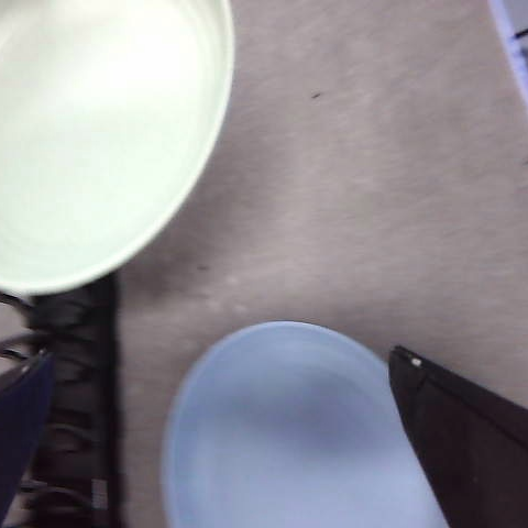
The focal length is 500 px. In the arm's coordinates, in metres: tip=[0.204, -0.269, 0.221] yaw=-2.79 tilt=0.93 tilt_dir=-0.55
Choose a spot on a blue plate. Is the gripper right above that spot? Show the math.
Blue plate: pixel (303, 430)
Where the gripper would land: (458, 400)
Offset right in the picture ≈ -0.096 m
Offset up in the picture ≈ -0.016 m
Picture right, in the arm's axes = (cos(yaw), sin(yaw)) = (cos(-2.79), sin(-2.79)) = (-0.939, -0.344)
Picture up, in the arm's axes = (-sin(yaw), cos(yaw)) = (0.344, -0.939)
Move = offset right · picture right + offset up · picture up = -0.096 · (-0.939, -0.344) + (-0.016) · (0.344, -0.939) = (0.085, 0.048) m
Goal = tip + move = (0.204, -0.269) + (0.085, 0.048) = (0.289, -0.221) m
Distance to move = √(0.085² + 0.048²) = 0.098 m
Lined up (within 0.02 m)? 0.098 ≥ 0.02, so no
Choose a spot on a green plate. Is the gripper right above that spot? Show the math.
Green plate: pixel (73, 132)
Where the gripper would land: (458, 400)
Offset right in the picture ≈ -0.157 m
Offset up in the picture ≈ 0.160 m
Picture right, in the arm's axes = (cos(yaw), sin(yaw)) = (cos(-2.79), sin(-2.79)) = (-0.939, -0.344)
Picture up, in the arm's axes = (-sin(yaw), cos(yaw)) = (0.344, -0.939)
Move = offset right · picture right + offset up · picture up = -0.157 · (-0.939, -0.344) + 0.160 · (0.344, -0.939) = (0.202, -0.096) m
Goal = tip + move = (0.204, -0.269) + (0.202, -0.096) = (0.406, -0.365) m
Distance to move = √(0.202² + (-0.096)²) = 0.224 m
Lined up (within 0.02 m)? 0.224 ≥ 0.02, so no
